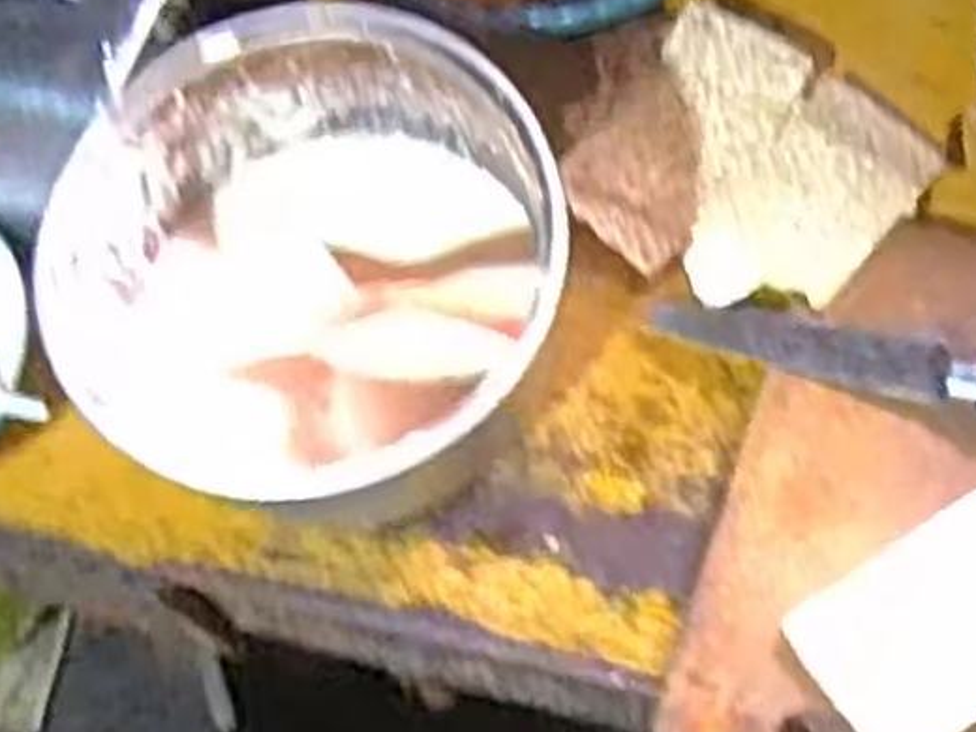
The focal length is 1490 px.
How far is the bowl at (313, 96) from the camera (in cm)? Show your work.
Edges: (34, 256), (571, 256)
True size ≈ 22.9 cm
Apparent size = 571 - 34 = 537 px
Depth = focal length · true size / apparent size = 1490 · 22.9 / 537 = 63.5 cm
